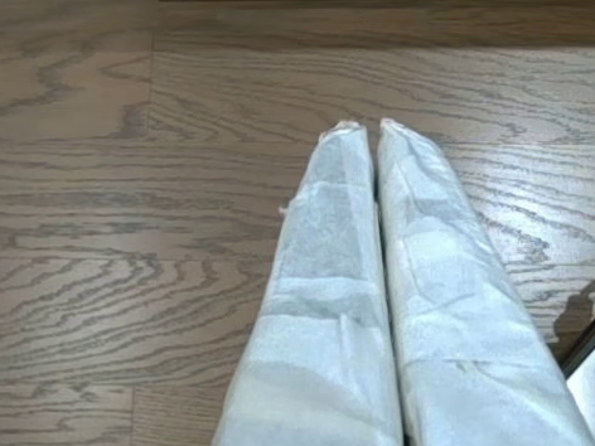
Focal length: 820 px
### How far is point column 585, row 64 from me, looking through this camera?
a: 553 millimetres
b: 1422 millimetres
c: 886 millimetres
c

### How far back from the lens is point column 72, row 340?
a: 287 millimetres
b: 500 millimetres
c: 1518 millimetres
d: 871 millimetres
d

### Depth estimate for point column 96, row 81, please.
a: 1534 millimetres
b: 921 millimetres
b

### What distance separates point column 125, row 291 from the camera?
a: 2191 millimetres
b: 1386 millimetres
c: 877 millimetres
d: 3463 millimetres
c

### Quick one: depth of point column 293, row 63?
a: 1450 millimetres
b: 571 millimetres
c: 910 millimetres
c

